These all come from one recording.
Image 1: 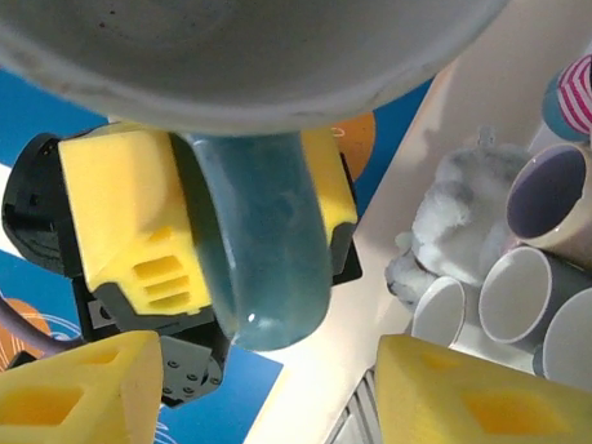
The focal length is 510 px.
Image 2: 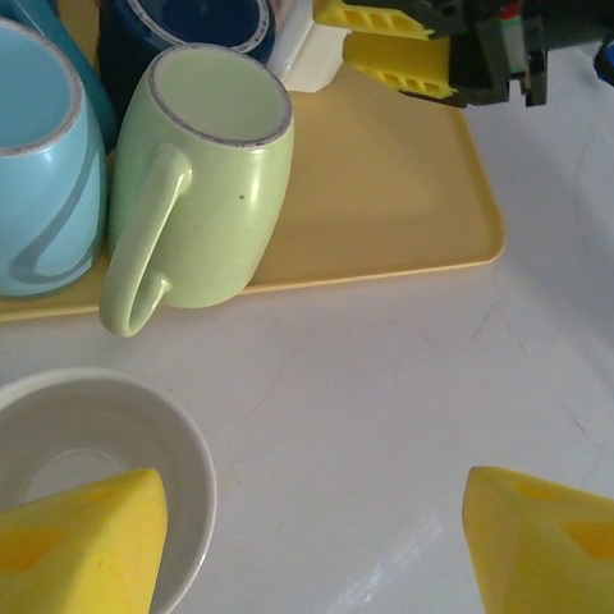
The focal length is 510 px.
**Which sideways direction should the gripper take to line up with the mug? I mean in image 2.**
Left

